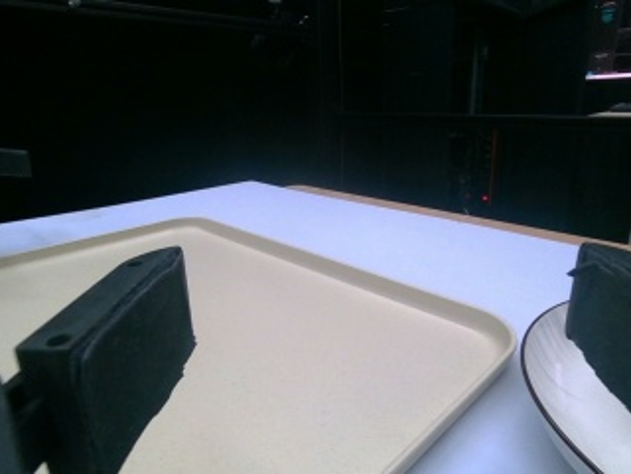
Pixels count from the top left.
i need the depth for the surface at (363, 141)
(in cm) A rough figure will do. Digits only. 163
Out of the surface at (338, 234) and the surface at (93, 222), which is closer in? surface at (338, 234)
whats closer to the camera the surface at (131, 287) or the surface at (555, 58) surface at (131, 287)
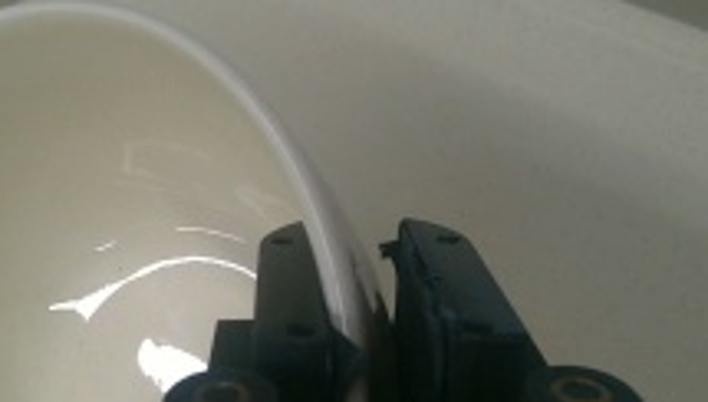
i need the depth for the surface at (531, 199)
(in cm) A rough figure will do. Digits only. 18
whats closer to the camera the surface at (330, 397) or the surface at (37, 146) surface at (330, 397)
